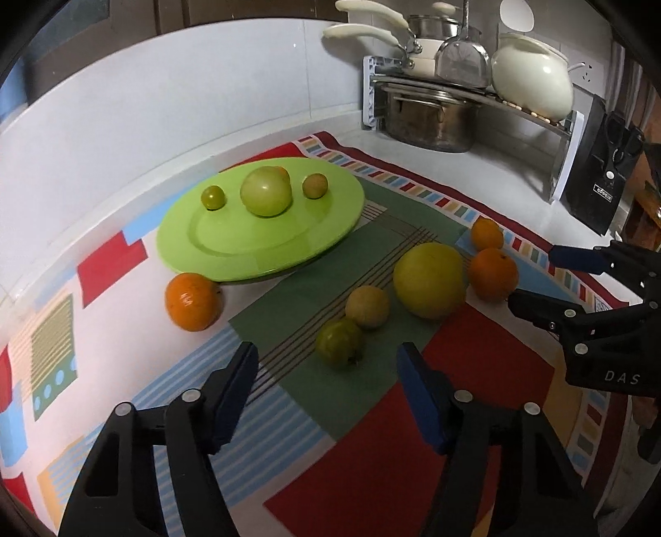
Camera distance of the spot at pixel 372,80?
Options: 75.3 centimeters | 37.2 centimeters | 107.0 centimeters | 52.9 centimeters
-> 37.2 centimeters
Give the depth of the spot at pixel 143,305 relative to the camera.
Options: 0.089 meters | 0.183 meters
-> 0.183 meters
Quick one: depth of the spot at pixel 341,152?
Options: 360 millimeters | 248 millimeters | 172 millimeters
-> 360 millimeters
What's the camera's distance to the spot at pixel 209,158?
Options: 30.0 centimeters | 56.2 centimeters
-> 30.0 centimeters
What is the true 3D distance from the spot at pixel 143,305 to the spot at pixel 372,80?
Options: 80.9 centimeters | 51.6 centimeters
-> 51.6 centimeters
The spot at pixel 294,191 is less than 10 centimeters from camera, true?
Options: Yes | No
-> No
